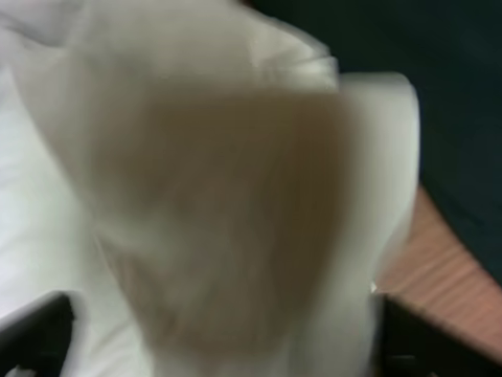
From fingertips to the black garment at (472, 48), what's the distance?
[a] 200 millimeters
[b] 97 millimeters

[a] 200 millimeters

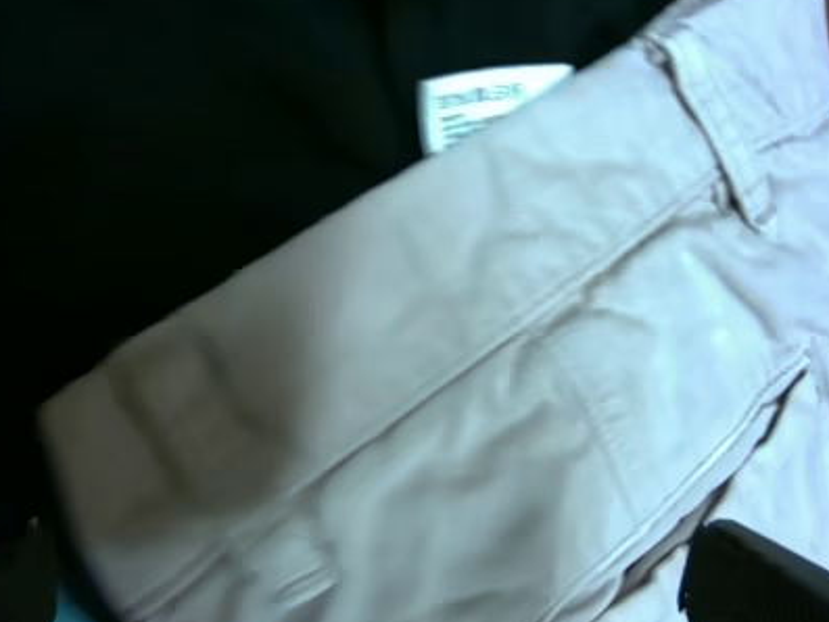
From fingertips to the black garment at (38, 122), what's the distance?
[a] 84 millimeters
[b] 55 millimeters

[a] 84 millimeters

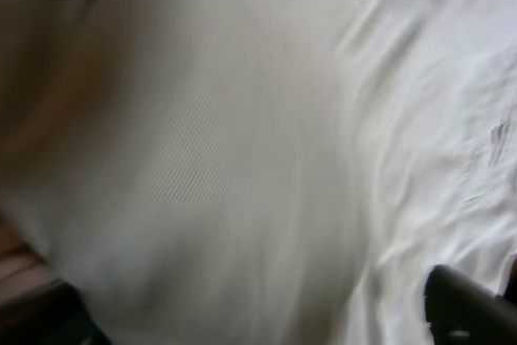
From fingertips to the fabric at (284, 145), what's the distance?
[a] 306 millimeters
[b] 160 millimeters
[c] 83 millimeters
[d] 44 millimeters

[d] 44 millimeters

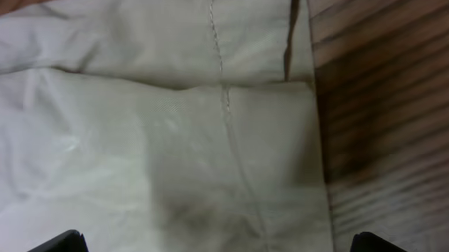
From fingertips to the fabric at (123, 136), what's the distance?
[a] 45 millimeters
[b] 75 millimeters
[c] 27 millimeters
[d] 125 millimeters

[b] 75 millimeters

